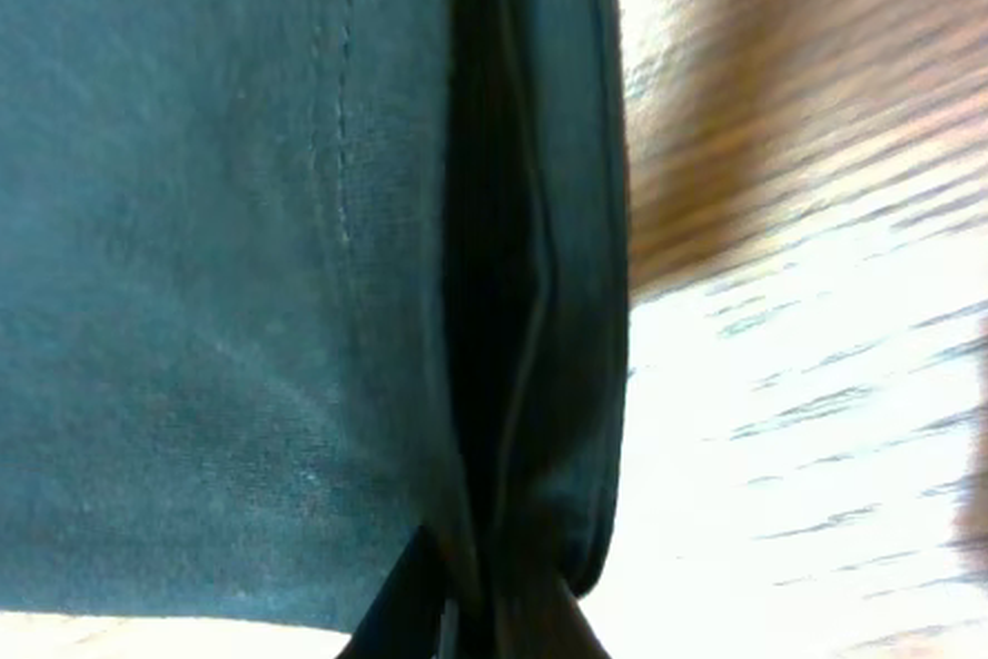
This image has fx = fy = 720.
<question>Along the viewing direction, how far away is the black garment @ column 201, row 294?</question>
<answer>115 millimetres</answer>
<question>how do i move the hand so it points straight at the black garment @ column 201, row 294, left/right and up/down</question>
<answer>Left by 43 millimetres and up by 22 millimetres</answer>
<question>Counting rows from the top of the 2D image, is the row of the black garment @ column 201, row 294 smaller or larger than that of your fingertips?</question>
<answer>Smaller</answer>
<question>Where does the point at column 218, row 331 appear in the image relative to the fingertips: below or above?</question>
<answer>Above</answer>
